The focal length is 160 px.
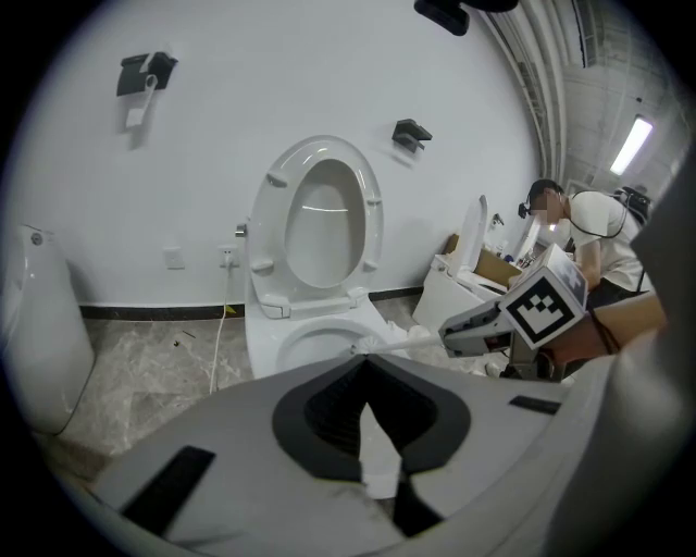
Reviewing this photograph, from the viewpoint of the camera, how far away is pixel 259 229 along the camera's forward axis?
29.7 centimetres

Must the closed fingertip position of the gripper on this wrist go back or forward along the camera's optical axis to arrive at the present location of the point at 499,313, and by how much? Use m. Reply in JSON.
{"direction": "forward", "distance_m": 0.067}

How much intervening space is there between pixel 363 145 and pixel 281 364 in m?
0.819

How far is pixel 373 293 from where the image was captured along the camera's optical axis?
3.807 ft

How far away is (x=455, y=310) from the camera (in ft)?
2.846

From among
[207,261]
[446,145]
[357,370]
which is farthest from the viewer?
[446,145]

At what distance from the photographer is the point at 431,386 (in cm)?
6.2

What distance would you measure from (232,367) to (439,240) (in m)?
1.490

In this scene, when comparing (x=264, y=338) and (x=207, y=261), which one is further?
(x=207, y=261)

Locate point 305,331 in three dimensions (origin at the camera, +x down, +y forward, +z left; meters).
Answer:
(0.146, 0.400, 0.135)

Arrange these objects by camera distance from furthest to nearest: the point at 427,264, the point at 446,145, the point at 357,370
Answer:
the point at 427,264 > the point at 446,145 > the point at 357,370

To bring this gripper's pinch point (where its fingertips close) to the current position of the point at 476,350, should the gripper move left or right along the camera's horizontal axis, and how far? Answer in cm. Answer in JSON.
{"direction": "right", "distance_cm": 16.0}

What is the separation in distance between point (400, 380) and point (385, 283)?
43.62 inches

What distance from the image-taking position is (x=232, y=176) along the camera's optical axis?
17.16 inches

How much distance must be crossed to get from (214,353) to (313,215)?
2.311ft

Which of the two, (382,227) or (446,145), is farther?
(446,145)

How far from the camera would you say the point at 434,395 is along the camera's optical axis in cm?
5.5

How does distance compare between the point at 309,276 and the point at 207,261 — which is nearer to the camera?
the point at 309,276

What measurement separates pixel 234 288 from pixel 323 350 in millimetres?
512

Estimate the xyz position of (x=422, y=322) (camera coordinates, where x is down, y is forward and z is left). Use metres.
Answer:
(0.330, 1.063, -0.450)

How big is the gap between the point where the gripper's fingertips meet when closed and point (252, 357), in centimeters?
29.4

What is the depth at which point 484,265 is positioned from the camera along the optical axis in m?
1.036

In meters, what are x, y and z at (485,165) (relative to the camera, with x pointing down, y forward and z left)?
(-0.926, 1.017, -1.086)

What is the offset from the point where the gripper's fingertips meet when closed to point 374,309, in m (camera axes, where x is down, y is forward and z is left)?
(0.061, 0.420, -0.050)

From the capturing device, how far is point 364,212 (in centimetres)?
40.8

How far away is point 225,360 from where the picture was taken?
52.4 centimetres

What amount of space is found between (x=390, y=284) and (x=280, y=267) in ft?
3.141
